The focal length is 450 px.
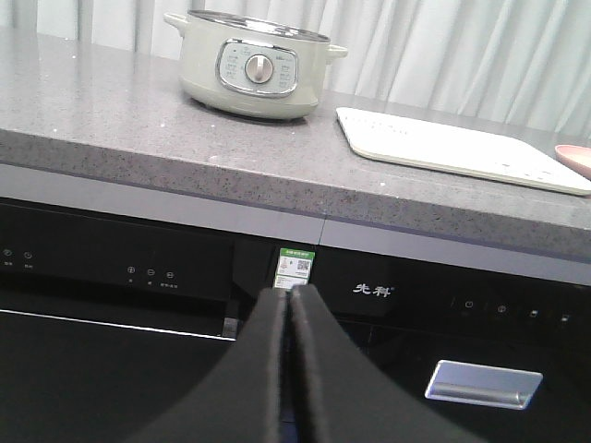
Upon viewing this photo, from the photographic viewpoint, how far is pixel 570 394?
0.71 meters

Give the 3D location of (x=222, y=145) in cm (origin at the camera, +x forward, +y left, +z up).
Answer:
(59.5, 8.2, 7.4)

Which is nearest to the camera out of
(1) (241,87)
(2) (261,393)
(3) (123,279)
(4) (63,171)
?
(2) (261,393)

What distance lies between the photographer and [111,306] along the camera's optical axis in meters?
0.61

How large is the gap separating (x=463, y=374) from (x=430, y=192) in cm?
29.9

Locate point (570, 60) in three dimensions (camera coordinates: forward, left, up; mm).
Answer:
(1125, -700, 348)

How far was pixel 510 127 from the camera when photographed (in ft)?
3.70

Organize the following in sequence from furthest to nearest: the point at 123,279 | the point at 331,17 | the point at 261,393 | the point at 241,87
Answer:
the point at 331,17, the point at 241,87, the point at 123,279, the point at 261,393

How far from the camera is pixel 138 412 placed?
689mm

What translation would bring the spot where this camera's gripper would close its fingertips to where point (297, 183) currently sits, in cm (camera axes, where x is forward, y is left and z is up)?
(41.6, -1.5, 5.2)

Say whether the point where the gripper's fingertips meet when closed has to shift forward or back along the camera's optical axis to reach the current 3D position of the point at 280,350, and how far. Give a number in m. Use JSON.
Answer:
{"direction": "back", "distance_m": 0.034}

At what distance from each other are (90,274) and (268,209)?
0.809 ft

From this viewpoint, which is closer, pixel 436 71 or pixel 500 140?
pixel 500 140

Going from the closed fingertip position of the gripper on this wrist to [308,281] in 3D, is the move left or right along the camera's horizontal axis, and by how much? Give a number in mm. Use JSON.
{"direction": "right", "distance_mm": 32}

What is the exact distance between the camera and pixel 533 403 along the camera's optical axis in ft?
2.34

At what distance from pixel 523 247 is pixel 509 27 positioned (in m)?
0.72

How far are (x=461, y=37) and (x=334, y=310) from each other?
0.80 meters

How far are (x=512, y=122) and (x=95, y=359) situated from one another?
42.64 inches

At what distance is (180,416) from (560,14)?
4.165 feet

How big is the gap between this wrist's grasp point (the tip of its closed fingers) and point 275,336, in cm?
3.1

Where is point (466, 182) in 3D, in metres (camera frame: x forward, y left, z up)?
(0.647, -0.257, 0.028)

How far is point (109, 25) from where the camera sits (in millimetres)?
1068

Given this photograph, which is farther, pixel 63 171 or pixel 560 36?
pixel 560 36

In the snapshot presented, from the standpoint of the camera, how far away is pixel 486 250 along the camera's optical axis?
59.1cm

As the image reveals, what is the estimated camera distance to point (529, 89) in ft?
3.72

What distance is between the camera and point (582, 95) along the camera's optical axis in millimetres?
1146

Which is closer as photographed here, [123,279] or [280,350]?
[280,350]
